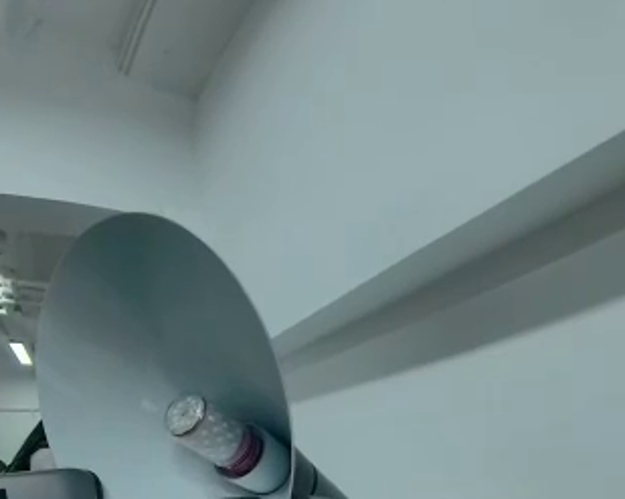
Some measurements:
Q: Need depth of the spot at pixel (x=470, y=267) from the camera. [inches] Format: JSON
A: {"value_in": 21.8}
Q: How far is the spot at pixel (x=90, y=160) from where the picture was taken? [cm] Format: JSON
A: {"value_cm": 112.1}
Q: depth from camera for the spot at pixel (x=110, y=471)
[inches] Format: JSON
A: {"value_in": 4.2}
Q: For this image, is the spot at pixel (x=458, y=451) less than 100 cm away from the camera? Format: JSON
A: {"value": true}
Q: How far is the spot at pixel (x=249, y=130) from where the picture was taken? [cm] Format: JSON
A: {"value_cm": 105.8}
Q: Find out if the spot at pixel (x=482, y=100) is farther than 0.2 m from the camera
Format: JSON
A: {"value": true}
